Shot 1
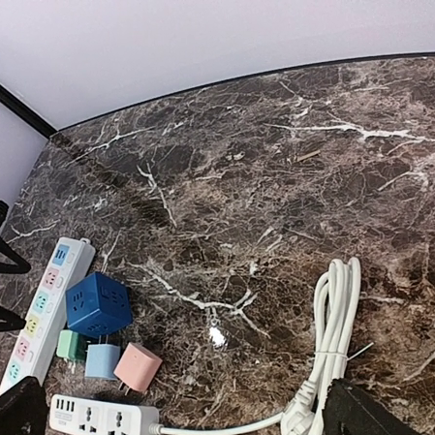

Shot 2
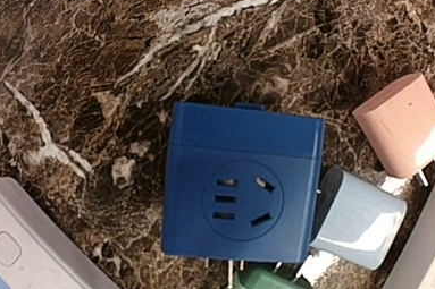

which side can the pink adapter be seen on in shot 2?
Right
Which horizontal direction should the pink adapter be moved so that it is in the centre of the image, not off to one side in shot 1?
Right
